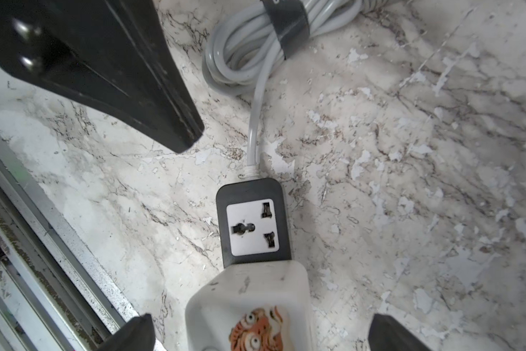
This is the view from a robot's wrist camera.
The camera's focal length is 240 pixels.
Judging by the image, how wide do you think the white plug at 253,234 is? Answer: approx. 3.5 cm
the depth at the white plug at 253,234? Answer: approx. 16.9 cm
